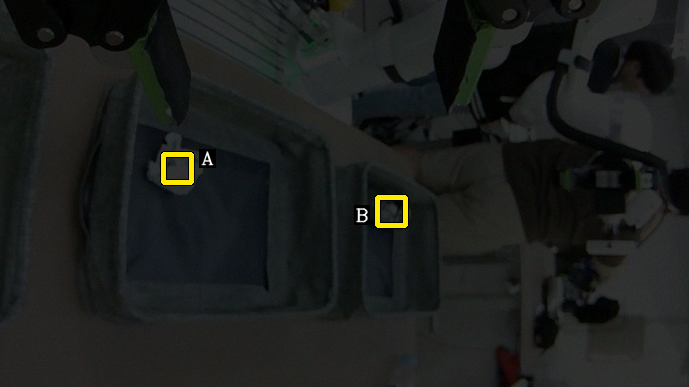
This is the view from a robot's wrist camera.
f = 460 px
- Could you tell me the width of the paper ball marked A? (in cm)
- Width-wise, the paper ball marked A comes in at 4.9 centimetres.
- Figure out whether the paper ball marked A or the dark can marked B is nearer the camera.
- Between the dark can marked B and the paper ball marked A, the one closer to the camera is the paper ball.
